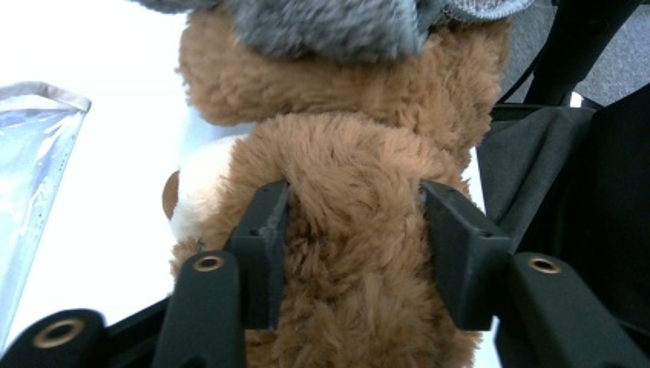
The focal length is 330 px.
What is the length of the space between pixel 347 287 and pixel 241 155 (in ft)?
0.179

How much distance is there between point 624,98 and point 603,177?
0.294 ft

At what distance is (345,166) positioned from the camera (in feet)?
0.324

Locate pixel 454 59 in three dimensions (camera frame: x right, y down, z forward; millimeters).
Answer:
(55, -53, 141)

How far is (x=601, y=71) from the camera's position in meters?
0.969

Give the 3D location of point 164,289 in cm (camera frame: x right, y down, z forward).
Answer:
(-9.8, 6.4, 20.2)

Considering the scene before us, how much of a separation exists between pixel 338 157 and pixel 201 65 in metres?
0.082

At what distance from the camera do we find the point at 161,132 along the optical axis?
0.777ft

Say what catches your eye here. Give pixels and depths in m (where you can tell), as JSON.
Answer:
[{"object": "grey cloth", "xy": [330, 23]}, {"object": "bear", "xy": [353, 230], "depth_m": 0.092}]

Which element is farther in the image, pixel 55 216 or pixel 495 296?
pixel 55 216

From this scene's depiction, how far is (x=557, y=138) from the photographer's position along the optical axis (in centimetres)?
31.6

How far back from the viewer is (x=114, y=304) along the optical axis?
20.1 cm

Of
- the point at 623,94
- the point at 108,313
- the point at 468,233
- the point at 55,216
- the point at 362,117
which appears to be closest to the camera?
the point at 468,233

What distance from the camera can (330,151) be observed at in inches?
3.98

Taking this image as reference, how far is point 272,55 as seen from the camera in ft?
0.428

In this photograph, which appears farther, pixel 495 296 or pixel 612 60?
pixel 612 60

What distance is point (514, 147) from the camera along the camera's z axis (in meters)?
0.332

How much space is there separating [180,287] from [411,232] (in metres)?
0.060
